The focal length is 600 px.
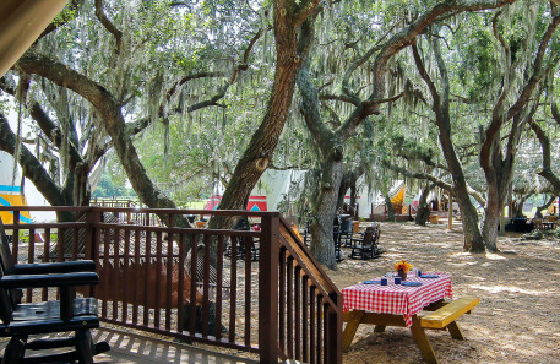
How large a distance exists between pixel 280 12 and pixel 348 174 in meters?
13.5

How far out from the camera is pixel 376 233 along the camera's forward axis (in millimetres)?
13570

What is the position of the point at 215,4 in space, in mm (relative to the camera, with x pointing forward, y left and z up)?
(10287, 1129, 3057)

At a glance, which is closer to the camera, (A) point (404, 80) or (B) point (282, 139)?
(A) point (404, 80)

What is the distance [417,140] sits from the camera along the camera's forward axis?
784 inches

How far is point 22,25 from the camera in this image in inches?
73.1

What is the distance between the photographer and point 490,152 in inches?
574

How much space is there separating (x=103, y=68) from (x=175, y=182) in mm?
13234

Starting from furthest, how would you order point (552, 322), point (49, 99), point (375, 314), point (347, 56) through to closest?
1. point (347, 56)
2. point (49, 99)
3. point (552, 322)
4. point (375, 314)

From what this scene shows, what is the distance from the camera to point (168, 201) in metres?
6.79

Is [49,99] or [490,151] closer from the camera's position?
[49,99]

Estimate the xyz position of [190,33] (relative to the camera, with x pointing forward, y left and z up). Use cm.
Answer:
(898, 136, 223)

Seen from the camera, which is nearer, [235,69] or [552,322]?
[552,322]

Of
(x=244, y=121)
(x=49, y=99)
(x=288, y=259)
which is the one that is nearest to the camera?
(x=288, y=259)

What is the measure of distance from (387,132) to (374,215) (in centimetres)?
1908

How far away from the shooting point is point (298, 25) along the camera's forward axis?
5622 mm

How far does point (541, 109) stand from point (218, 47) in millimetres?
13681

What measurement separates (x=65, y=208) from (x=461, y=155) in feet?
69.4

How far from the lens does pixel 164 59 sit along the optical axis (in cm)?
855

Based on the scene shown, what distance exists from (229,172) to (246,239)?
633 inches

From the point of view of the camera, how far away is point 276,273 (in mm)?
3700

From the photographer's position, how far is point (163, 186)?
71.9ft

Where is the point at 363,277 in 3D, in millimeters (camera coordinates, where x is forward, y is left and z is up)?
(10535, -1452, -1683)
